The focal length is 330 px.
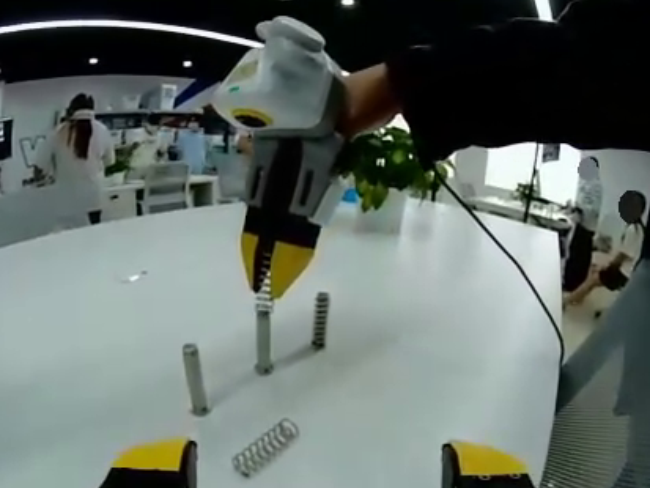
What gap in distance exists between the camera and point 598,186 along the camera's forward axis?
267.1 centimetres

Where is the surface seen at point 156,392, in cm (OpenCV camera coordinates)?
(-14.4, 12.1, 23.5)

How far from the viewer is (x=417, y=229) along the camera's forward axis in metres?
1.044

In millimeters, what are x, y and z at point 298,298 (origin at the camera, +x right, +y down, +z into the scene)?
(-37, 74, 450)

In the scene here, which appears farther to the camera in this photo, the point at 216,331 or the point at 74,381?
the point at 216,331

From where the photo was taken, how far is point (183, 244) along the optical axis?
2.255ft

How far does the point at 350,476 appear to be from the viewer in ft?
0.575

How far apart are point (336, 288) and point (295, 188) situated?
0.258 m

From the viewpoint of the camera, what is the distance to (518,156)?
401.6cm

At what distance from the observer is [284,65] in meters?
0.185

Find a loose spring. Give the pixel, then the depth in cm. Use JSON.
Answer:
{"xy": [266, 446], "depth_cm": 19.2}

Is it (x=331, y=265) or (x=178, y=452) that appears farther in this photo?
(x=331, y=265)

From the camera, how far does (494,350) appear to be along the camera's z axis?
1.114 ft

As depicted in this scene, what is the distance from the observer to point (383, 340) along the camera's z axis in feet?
1.159

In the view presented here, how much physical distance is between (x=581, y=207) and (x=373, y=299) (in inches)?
136.00

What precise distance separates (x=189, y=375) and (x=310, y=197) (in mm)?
154

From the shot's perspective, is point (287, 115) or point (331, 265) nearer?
point (287, 115)

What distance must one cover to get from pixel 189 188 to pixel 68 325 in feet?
9.914
